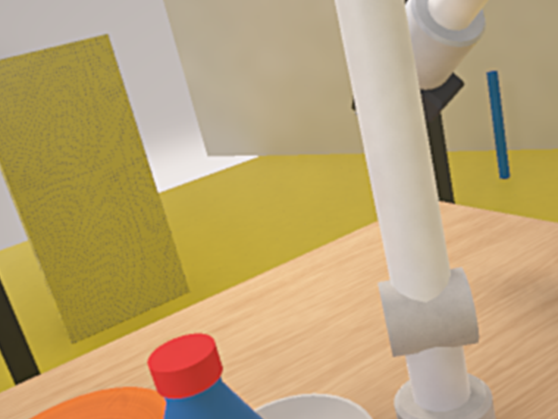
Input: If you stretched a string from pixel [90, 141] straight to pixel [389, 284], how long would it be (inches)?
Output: 90.8 in
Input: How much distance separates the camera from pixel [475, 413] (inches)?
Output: 16.9 in
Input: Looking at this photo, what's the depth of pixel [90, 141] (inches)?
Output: 100.2 in
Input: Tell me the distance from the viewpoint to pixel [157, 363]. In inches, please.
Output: 10.0 in
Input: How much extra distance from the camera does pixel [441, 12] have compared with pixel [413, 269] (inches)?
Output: 4.5 in
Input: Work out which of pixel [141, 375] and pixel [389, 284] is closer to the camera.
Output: Pixel [389, 284]
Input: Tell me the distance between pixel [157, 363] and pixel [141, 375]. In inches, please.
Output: 17.1 in
